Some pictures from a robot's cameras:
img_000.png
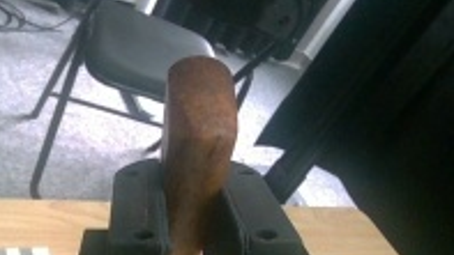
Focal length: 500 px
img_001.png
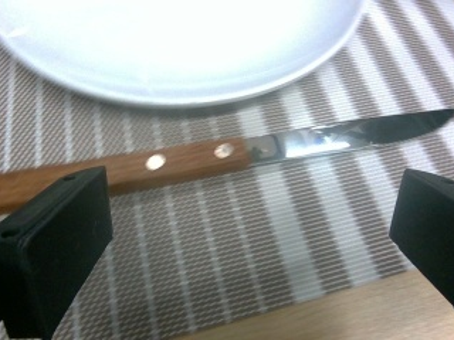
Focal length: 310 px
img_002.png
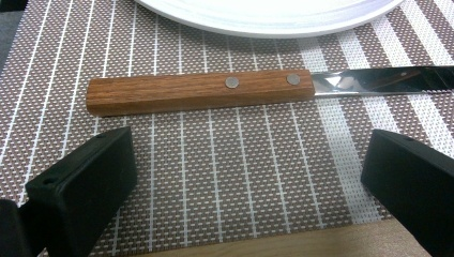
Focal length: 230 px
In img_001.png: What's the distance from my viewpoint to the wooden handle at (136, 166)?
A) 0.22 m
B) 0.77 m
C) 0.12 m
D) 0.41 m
C
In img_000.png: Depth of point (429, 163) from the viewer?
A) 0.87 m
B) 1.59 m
B
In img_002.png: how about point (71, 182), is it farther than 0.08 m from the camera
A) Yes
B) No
B
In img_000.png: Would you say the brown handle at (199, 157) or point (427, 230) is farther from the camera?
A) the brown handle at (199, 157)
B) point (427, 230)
B
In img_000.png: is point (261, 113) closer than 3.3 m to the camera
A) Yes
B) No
A
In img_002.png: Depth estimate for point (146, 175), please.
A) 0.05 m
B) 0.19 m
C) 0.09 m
C
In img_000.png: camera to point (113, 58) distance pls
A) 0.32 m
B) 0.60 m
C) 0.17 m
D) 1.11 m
D
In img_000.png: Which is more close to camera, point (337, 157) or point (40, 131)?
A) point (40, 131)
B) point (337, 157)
A
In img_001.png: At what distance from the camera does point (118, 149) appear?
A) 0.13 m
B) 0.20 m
A
